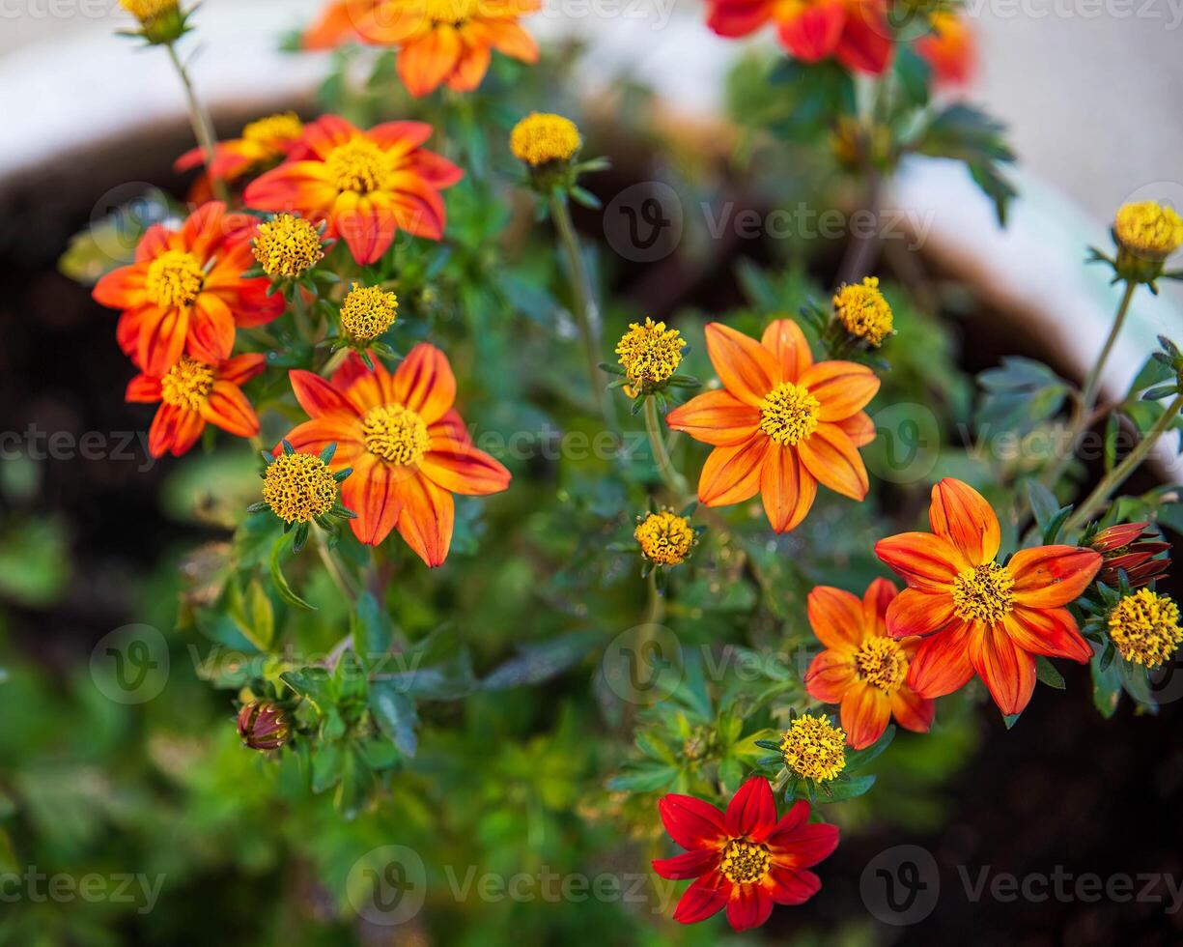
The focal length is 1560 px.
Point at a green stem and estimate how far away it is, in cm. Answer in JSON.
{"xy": [583, 303], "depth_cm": 32.9}
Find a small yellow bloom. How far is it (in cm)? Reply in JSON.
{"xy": [650, 354], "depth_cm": 26.2}
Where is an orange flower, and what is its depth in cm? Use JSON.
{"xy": [982, 601], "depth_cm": 25.9}
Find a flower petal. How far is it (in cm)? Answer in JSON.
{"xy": [716, 418], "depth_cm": 26.9}
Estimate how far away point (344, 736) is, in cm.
28.5
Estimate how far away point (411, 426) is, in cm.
27.7
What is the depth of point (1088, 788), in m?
0.403
